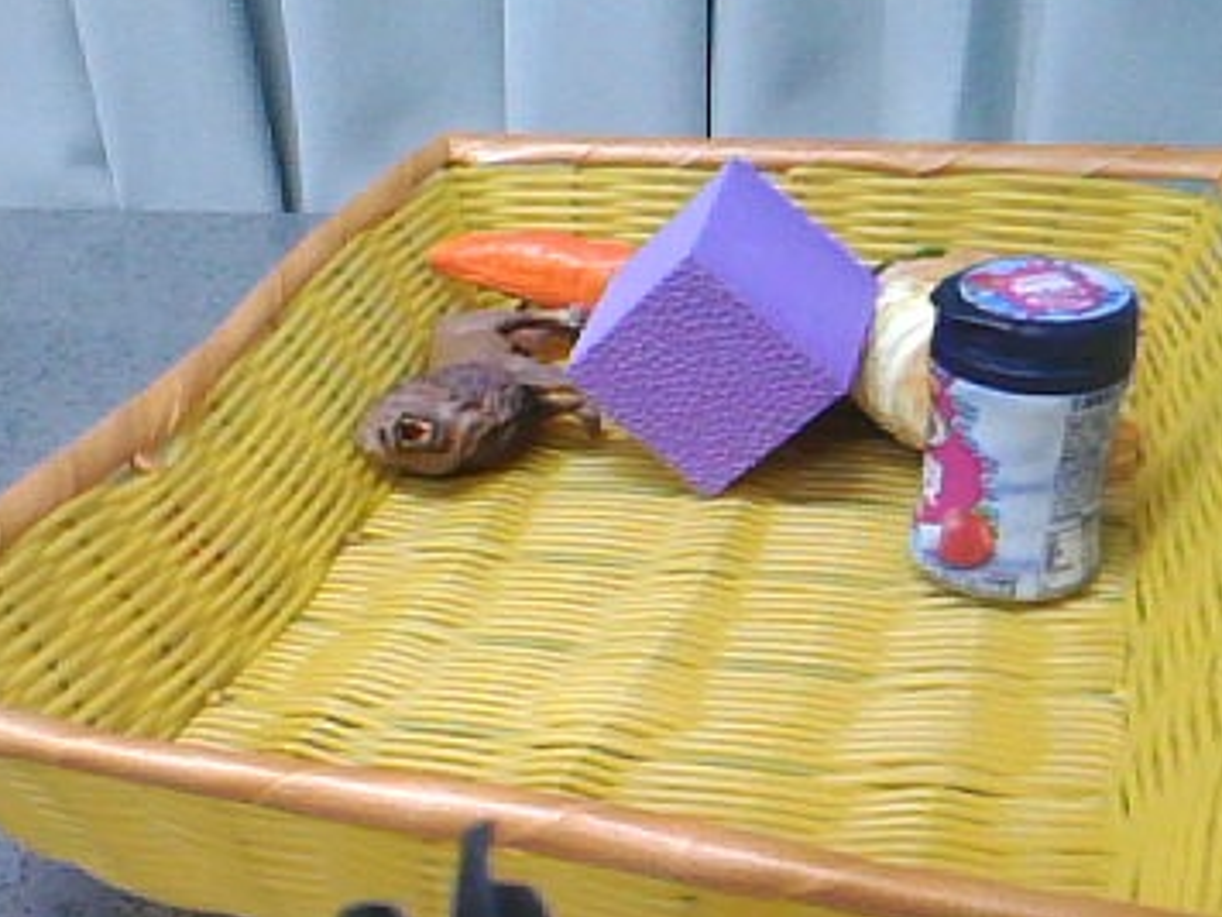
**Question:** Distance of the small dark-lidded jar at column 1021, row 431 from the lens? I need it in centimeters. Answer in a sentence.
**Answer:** The range from the camera to the small dark-lidded jar at column 1021, row 431 is 41.5 cm.

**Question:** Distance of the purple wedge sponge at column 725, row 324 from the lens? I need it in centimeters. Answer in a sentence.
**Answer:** The range from the camera to the purple wedge sponge at column 725, row 324 is 46.3 cm.

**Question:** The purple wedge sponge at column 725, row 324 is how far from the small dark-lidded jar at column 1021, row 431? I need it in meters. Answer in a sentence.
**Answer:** A string stretched from the small dark-lidded jar at column 1021, row 431 to the purple wedge sponge at column 725, row 324 would measure 0.086 m.

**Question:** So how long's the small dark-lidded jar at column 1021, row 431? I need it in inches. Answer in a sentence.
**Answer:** Physically, the small dark-lidded jar at column 1021, row 431 is about 3.5 in in length.

